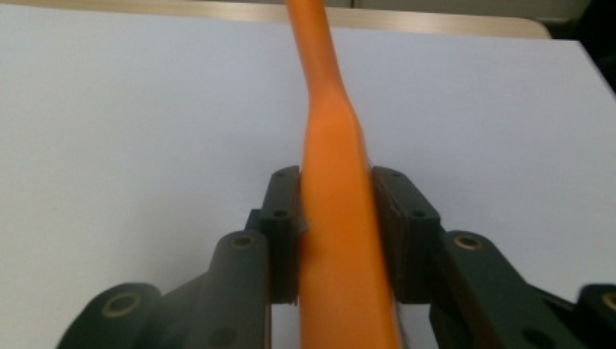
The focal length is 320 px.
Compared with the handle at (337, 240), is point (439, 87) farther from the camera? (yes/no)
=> Yes
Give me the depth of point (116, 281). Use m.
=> 0.149 meters
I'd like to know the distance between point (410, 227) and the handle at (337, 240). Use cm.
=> 1.9 centimeters
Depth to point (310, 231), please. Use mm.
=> 85 millimeters
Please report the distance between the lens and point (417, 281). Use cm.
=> 7.8 centimeters
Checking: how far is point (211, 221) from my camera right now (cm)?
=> 16.9 centimeters
